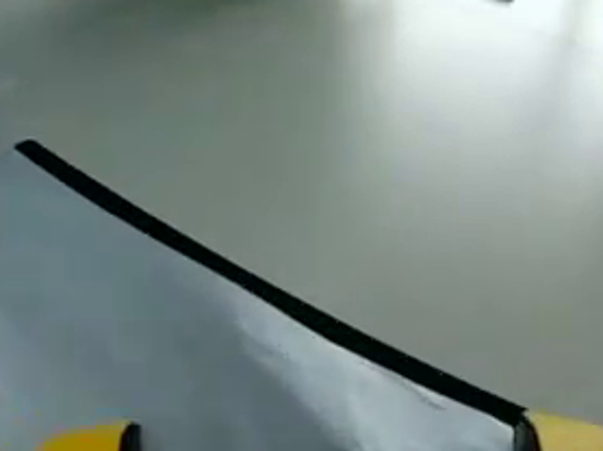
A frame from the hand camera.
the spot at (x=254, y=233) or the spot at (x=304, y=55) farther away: spot at (x=304, y=55)
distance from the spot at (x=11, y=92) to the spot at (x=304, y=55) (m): 0.253
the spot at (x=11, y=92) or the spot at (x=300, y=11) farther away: spot at (x=300, y=11)
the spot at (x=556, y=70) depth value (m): 0.386
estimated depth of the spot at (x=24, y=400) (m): 0.128
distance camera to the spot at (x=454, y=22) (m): 0.470
